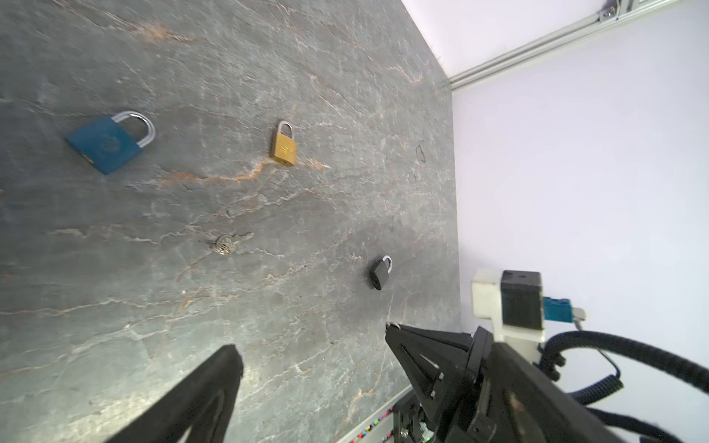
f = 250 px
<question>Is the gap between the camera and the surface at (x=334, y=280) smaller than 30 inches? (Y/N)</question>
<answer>Y</answer>
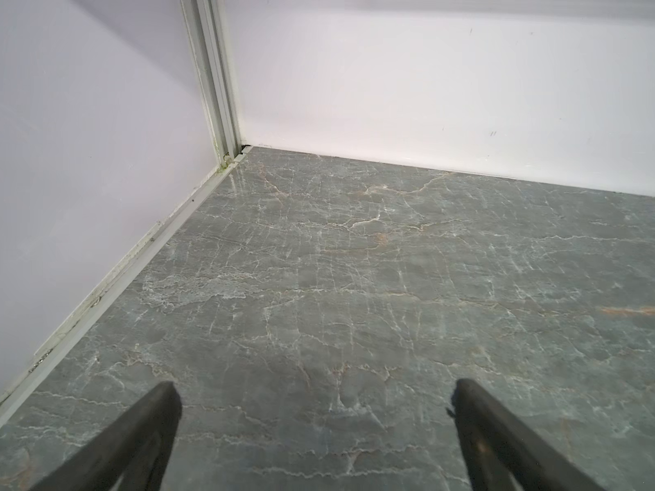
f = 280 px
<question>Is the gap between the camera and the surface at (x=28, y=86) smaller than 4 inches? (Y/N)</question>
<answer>N</answer>
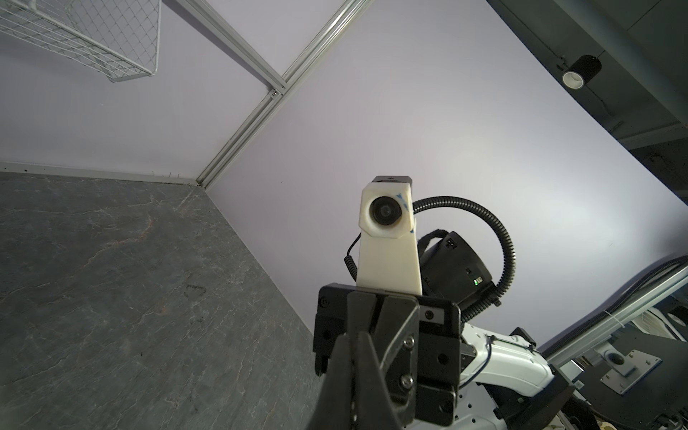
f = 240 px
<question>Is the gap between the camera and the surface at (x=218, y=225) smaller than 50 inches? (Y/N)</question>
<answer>Y</answer>
